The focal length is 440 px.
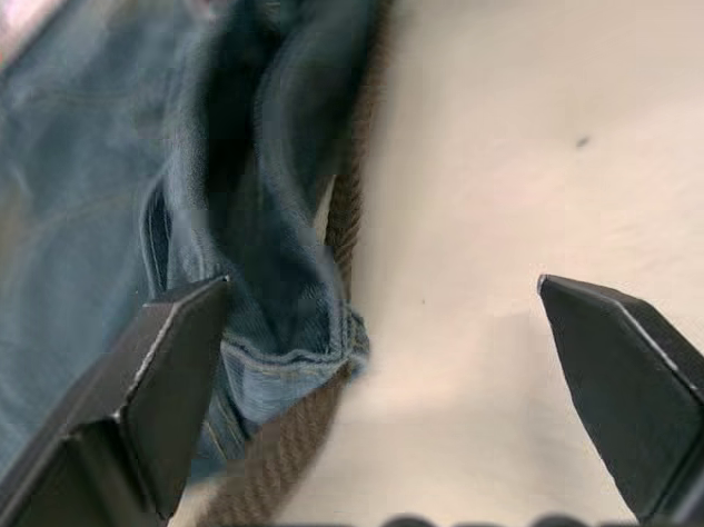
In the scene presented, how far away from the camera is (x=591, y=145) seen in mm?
126

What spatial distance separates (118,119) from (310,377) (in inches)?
8.02

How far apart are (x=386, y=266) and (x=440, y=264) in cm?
1.7

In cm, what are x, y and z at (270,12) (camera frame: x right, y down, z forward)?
(-3.0, -9.3, 16.0)

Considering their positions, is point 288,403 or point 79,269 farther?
point 79,269

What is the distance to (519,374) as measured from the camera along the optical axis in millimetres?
106

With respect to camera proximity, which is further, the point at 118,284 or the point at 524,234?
the point at 118,284

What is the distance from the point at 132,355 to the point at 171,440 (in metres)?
0.016

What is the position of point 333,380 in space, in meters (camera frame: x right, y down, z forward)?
(-0.005, 0.032, 0.120)

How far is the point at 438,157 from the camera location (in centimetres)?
14.8

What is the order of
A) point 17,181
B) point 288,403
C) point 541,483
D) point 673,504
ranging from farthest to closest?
point 17,181 > point 288,403 > point 541,483 > point 673,504

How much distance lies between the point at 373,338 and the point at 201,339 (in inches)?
2.33

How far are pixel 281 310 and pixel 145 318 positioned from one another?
5.4 cm

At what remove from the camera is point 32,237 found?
231 millimetres

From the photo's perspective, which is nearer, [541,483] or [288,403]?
[541,483]

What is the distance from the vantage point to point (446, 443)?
0.110 metres

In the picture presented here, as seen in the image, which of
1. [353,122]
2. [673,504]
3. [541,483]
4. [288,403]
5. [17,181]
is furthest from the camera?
[17,181]

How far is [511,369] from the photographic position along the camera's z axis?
0.352 feet

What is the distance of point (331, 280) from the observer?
0.122 metres

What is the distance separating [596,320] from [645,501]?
30 millimetres

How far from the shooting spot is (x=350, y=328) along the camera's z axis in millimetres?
121

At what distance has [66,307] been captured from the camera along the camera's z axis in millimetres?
201

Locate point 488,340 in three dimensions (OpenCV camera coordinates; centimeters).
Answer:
(3.6, 2.0, 11.4)
